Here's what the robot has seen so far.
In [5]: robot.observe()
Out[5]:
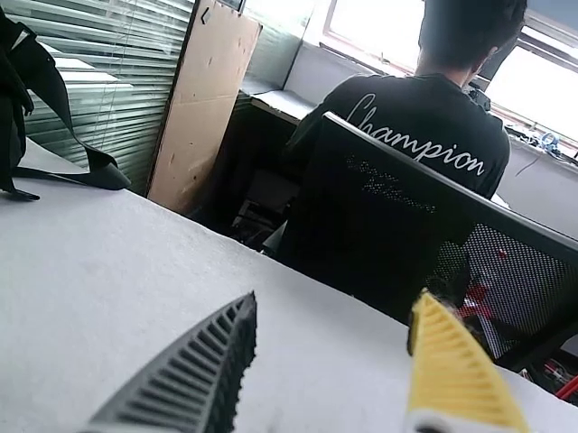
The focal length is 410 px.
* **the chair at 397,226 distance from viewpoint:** 0.54 m
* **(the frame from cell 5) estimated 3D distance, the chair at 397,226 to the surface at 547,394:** 0.27 m
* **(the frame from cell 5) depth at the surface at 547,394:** 0.50 m
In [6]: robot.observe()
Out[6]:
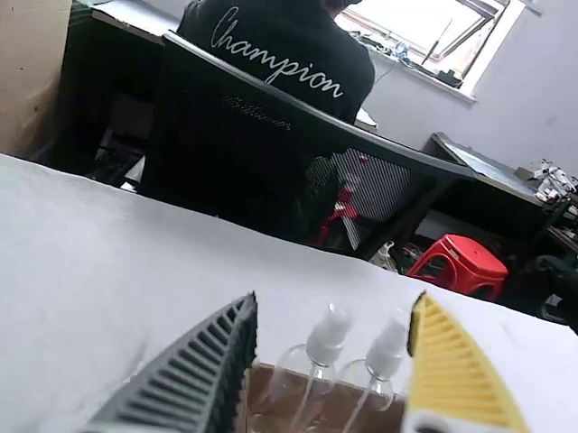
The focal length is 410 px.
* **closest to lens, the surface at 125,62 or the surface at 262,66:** the surface at 262,66
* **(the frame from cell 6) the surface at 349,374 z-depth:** 0.28 m
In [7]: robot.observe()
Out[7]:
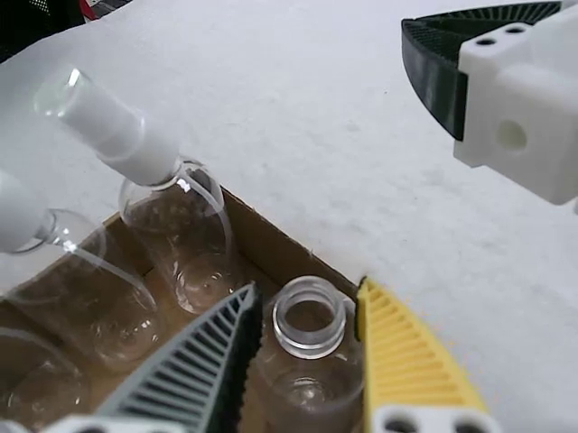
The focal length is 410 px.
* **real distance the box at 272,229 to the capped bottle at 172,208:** 0.05 m
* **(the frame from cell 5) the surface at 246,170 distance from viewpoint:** 2.12 m
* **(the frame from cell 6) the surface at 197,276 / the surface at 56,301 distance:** 0.14 m
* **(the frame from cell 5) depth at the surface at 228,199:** 2.03 m
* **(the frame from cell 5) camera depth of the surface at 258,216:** 2.18 m
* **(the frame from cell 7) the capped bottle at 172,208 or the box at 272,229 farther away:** the box
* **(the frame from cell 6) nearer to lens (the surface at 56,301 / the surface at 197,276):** the surface at 56,301
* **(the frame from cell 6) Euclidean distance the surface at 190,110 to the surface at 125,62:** 1.53 m
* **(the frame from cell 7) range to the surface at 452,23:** 0.14 m
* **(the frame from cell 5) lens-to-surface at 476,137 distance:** 0.81 m
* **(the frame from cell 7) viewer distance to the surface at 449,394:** 0.08 m
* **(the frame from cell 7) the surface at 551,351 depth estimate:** 0.21 m
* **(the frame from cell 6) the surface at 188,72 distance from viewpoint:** 0.50 m
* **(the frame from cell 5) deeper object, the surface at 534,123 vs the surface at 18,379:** the surface at 534,123
